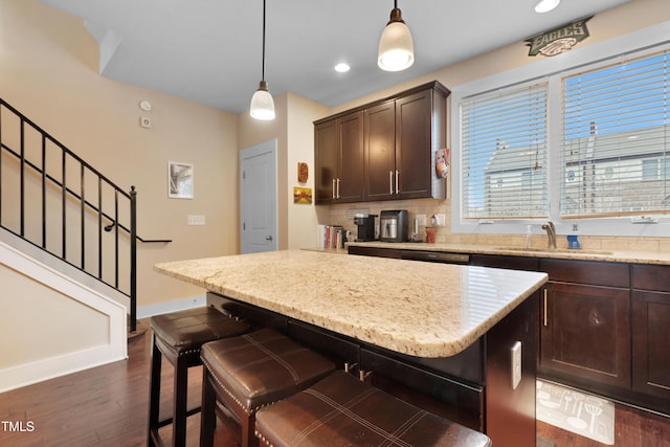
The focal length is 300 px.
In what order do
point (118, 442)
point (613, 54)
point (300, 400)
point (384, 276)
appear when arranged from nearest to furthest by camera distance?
point (300, 400) → point (384, 276) → point (118, 442) → point (613, 54)

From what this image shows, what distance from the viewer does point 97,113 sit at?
3.29 m

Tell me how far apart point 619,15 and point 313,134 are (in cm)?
305

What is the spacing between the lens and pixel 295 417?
0.74 m

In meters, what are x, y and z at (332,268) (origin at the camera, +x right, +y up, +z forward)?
(-0.01, -0.21, 1.42)

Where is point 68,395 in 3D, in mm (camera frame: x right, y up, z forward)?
(-1802, -1161, 2010)

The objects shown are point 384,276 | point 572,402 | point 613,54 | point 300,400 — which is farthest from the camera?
point 613,54

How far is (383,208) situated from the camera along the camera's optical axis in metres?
3.71

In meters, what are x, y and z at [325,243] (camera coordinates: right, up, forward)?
(-0.13, -0.27, 3.98)

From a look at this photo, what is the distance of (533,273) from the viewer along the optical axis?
126 centimetres

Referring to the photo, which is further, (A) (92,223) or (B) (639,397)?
(A) (92,223)

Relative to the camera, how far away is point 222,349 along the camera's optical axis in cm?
107

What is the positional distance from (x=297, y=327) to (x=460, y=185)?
2501 millimetres

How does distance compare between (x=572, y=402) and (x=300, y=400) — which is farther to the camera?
(x=572, y=402)

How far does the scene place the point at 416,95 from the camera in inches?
121

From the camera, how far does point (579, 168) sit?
246 centimetres

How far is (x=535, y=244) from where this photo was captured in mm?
2635

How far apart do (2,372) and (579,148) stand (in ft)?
15.2

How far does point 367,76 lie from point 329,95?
2.19 ft

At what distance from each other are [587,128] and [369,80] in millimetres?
2139

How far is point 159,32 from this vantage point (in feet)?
8.45

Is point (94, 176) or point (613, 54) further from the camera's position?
point (94, 176)

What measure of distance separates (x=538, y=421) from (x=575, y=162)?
2.00 meters
